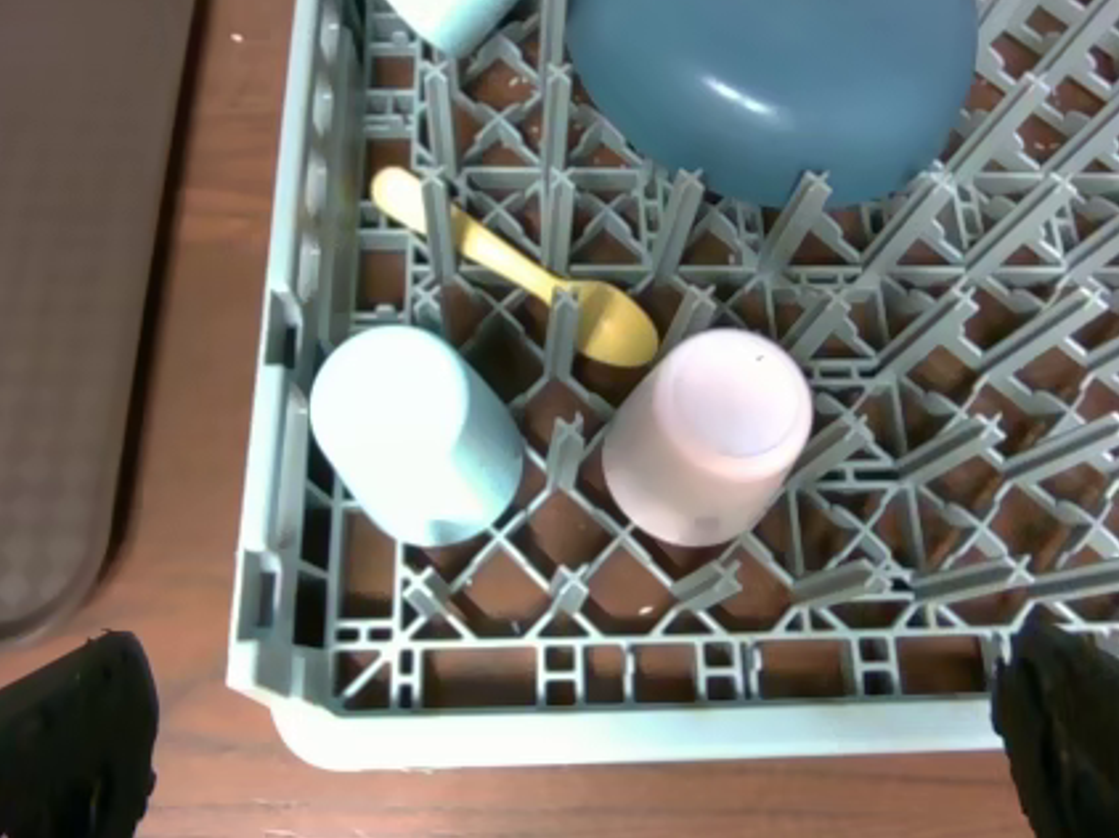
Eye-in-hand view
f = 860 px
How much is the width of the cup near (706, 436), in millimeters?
Best guess: 59 mm.

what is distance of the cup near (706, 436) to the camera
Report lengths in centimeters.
Around 29.3 cm.

